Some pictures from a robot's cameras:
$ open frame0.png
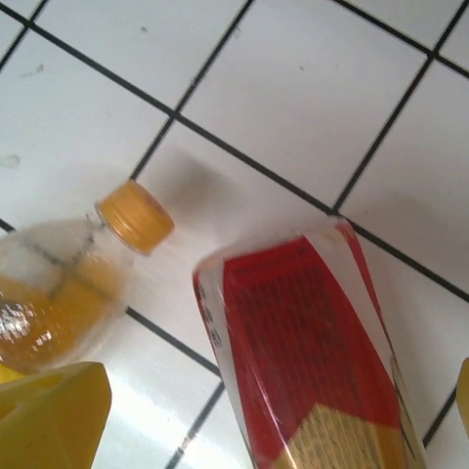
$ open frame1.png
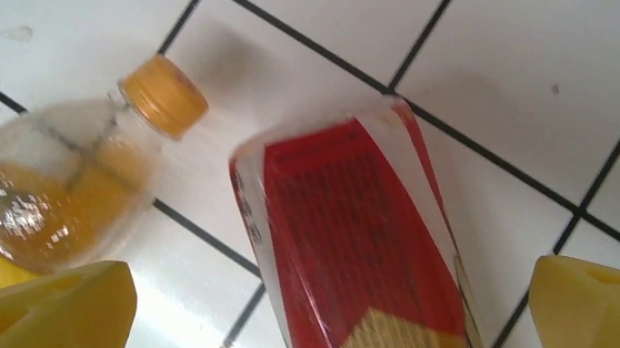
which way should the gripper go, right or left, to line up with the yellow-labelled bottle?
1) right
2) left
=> 2) left
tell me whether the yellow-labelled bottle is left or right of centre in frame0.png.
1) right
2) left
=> 2) left
